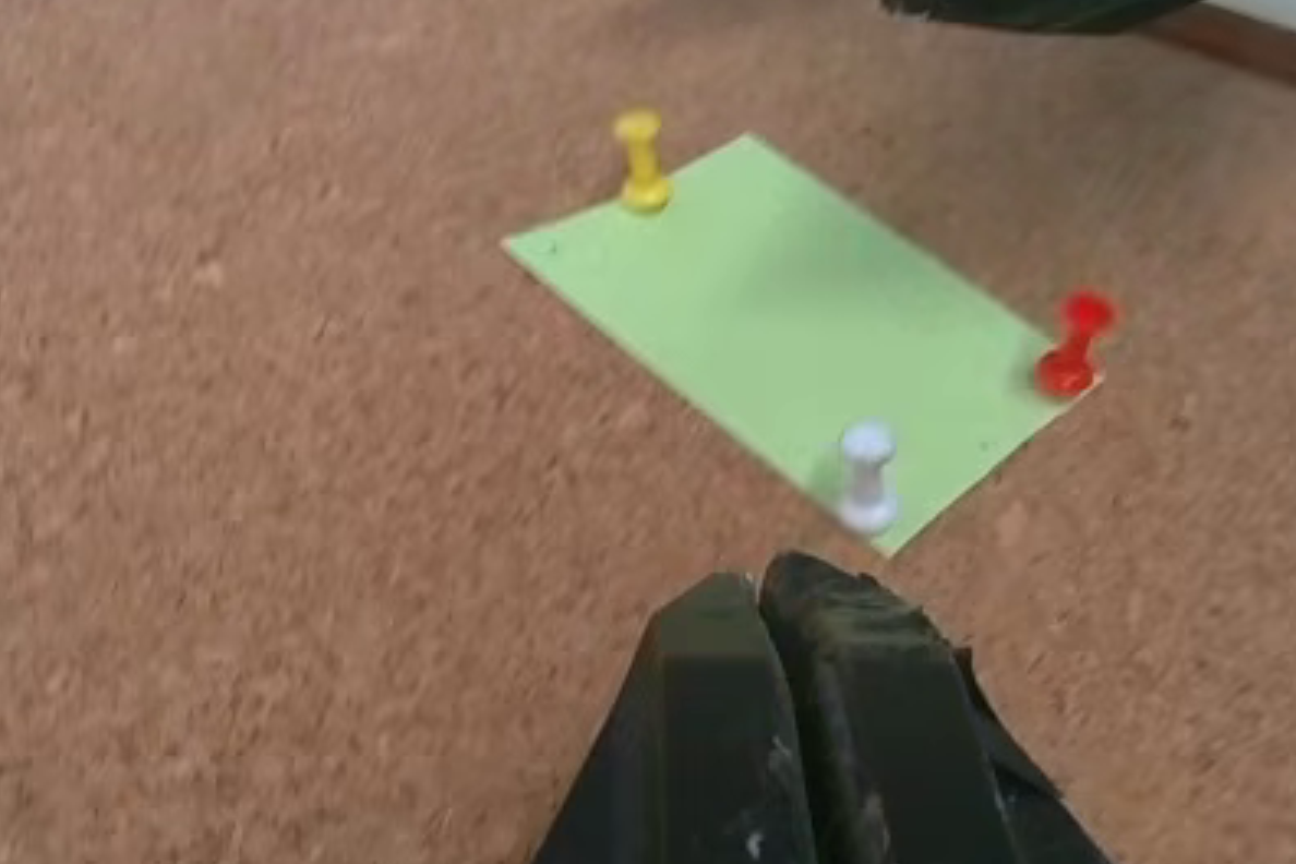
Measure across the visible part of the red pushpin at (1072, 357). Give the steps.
Real span ≈ 1.4 cm
Opposite edges: (1056, 394), (1100, 295)
Span in the image = sqrt((1100 - 1056)^2 + (394 - 295)^2) = 108 px
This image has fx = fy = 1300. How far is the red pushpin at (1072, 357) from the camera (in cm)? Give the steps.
Depth = focal length * real span / span in the image = 1300 * 1.4 / 108 = 16.9 cm
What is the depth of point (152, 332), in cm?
16.5
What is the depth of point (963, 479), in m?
0.163
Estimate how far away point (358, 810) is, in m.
0.125
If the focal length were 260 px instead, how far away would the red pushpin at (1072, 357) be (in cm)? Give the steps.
Depth = focal length * real span / span in the image = 260 * 1.4 / 108 = 3.4 cm
